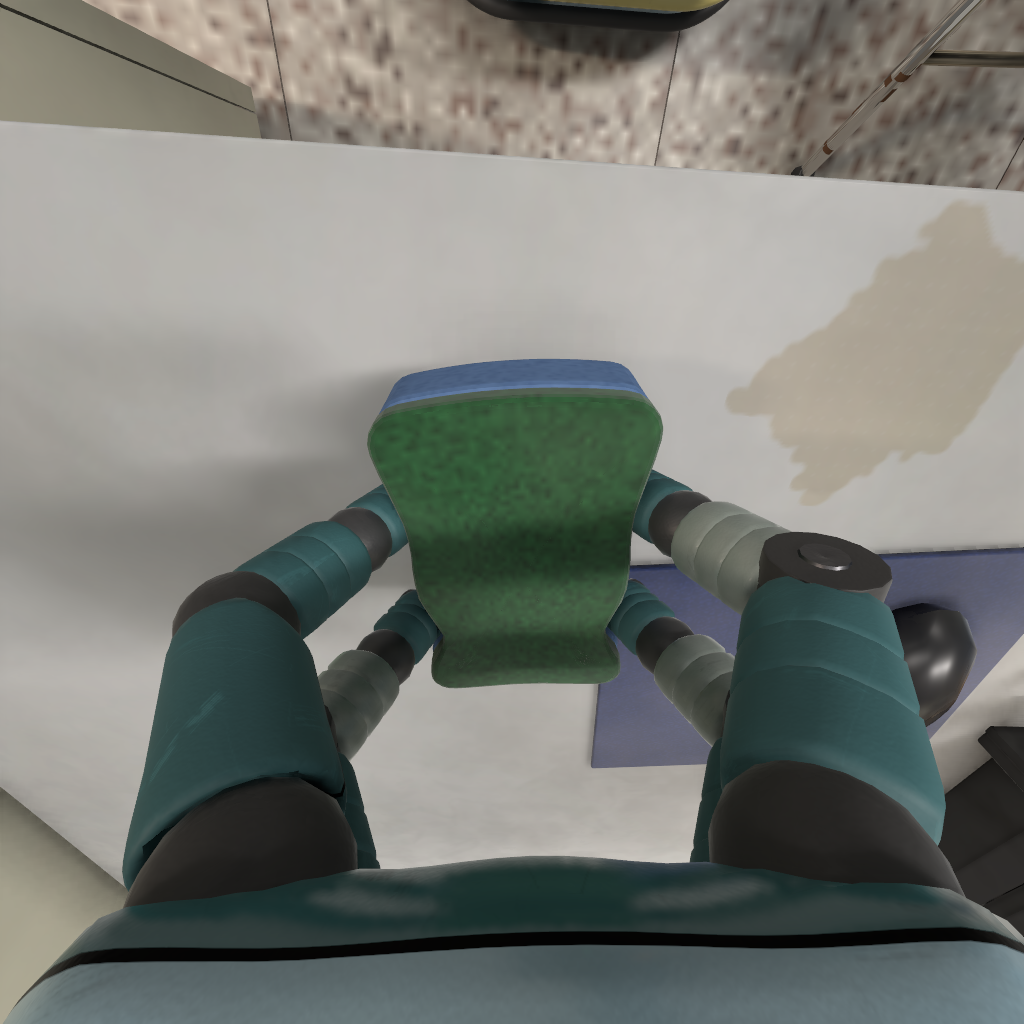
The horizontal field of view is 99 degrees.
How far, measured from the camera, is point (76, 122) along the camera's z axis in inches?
15.23

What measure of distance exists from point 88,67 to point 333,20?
416mm

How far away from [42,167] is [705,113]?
0.90 metres

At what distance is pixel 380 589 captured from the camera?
8.67 inches

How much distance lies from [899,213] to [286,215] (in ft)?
0.62

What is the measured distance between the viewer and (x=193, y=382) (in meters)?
0.16

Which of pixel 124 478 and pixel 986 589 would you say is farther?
pixel 986 589

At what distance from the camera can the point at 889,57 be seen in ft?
2.18

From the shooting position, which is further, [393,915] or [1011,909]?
[1011,909]

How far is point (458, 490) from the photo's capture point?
98 mm

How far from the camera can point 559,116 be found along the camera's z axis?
0.70 m

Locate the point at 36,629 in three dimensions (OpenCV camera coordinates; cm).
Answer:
(-25.4, 6.3, 23.4)

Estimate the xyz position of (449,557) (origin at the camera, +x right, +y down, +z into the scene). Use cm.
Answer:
(-1.6, 1.1, 10.9)

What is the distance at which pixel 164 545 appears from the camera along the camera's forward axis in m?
0.20

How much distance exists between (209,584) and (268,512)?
0.13 m

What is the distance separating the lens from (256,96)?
26.86 inches

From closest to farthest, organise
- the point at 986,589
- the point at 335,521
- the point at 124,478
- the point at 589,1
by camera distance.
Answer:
the point at 335,521 < the point at 124,478 < the point at 986,589 < the point at 589,1

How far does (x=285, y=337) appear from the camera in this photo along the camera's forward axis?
0.502 feet

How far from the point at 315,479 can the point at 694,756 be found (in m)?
0.31

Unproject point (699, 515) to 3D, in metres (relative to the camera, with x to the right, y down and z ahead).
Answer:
(0.038, 0.001, 0.089)

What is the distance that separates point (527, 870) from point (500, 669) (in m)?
0.10

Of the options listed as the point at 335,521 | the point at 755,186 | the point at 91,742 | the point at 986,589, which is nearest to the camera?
the point at 335,521

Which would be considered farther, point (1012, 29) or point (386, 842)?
point (1012, 29)
